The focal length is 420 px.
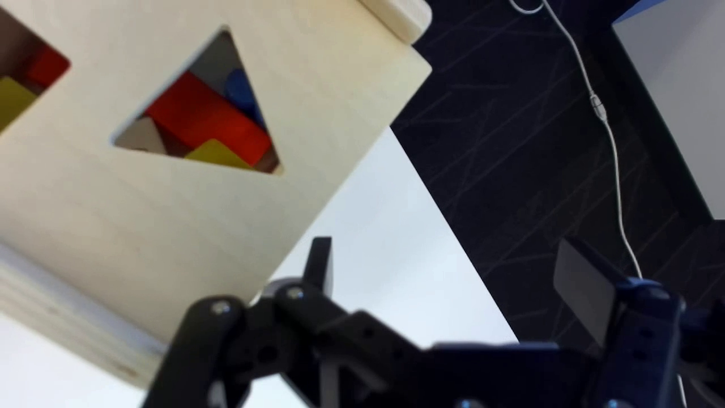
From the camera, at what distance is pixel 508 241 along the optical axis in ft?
3.792

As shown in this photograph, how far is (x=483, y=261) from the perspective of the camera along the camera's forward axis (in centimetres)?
113.0

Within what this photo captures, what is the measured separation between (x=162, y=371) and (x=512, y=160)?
1180 millimetres

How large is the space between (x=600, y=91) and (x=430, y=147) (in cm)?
60.0

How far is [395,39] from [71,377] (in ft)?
0.757

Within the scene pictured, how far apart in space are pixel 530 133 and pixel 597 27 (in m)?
0.414

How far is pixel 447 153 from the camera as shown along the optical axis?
43.38 inches

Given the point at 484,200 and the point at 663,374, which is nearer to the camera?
the point at 663,374

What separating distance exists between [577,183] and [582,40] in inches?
16.90

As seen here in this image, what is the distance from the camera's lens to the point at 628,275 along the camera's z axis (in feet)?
4.225

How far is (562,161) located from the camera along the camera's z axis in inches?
47.79

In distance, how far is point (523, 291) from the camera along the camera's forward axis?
46.01 inches

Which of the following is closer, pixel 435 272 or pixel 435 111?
pixel 435 272

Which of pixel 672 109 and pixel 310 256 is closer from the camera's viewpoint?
pixel 310 256

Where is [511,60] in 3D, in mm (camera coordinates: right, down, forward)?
(412, -408, 1168)

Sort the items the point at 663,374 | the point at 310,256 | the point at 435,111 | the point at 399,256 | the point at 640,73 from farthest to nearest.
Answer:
the point at 640,73, the point at 435,111, the point at 399,256, the point at 310,256, the point at 663,374

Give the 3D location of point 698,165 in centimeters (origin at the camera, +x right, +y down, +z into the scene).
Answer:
(96.9, -11.8, 121.1)

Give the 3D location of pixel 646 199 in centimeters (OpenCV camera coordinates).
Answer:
(88.7, -2.0, 131.1)

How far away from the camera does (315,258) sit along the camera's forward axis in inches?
5.44

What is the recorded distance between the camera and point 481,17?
3.745ft

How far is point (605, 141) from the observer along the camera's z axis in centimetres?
126.2

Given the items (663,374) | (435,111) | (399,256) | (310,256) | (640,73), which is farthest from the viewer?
(640,73)

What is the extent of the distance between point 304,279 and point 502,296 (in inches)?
44.15
